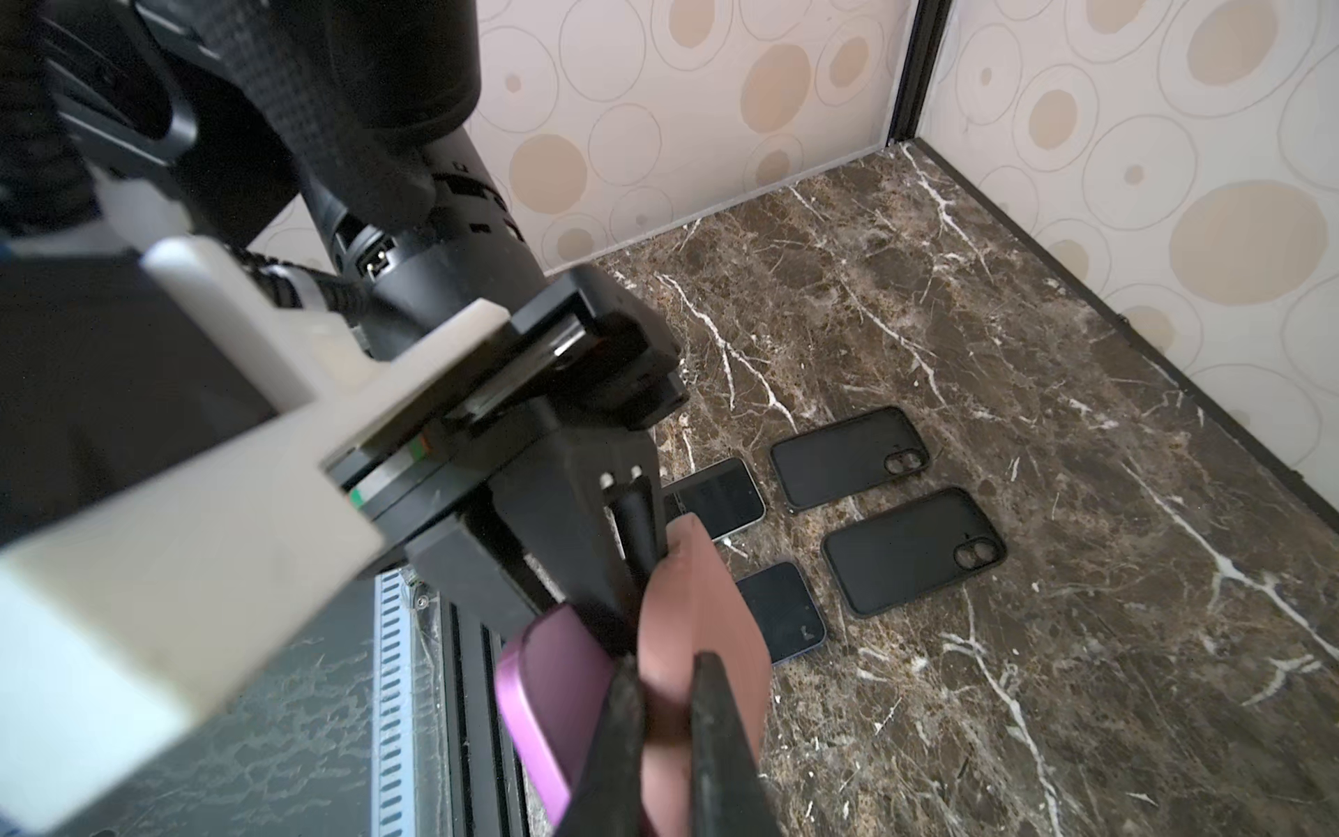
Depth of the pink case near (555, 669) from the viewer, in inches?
3.9 inches.
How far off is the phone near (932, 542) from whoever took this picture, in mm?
428 millimeters.
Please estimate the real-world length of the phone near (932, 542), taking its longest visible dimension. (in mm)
150 millimeters.
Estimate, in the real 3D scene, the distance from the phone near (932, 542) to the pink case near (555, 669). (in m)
0.427 meters.
